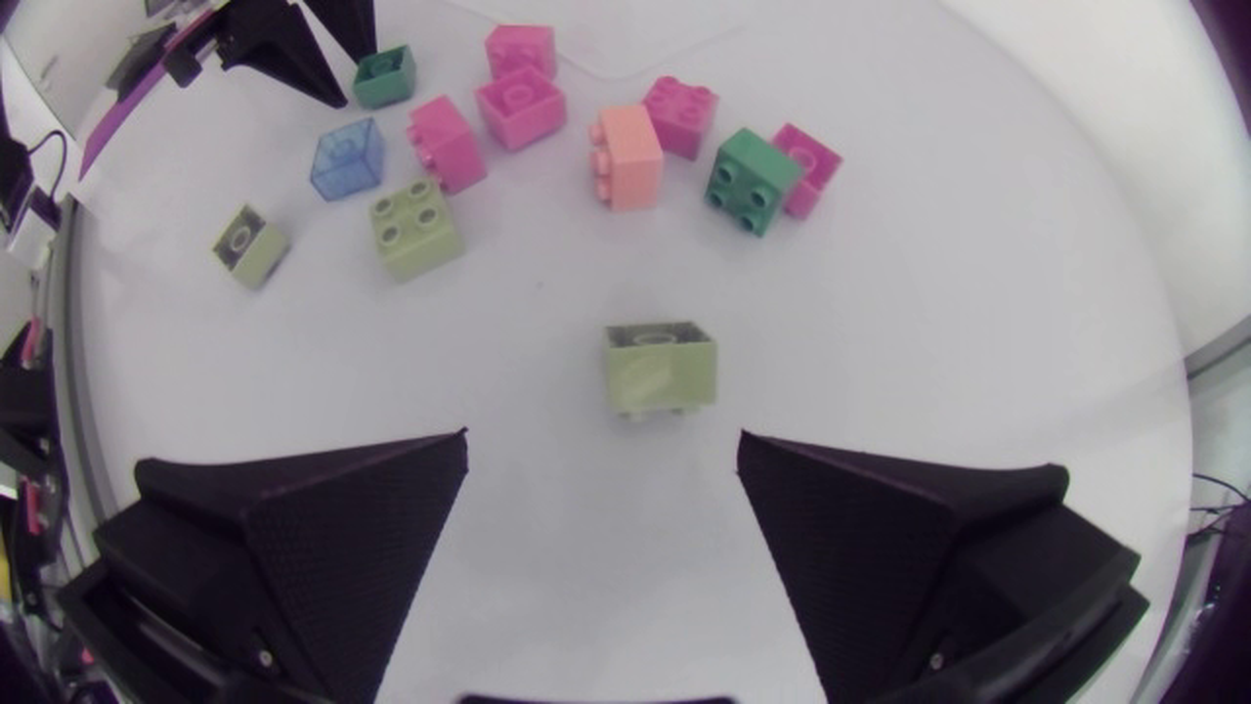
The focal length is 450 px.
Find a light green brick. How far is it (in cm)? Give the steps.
Location: (661, 352)
Opposite edges: (609, 372), (717, 367)
Span in the image = √((717 - 609)² + (372 - 367)²) = 108 px
Real span ≈ 3.0 cm
Distance from the camera = focal length · real span / span in the image = 450 · 3.0 / 108 = 12.5 cm
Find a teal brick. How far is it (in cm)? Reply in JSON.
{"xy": [384, 81], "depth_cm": 19.4}
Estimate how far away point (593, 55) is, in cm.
22.1
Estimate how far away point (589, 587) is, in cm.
12.9
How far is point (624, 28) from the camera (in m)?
0.233
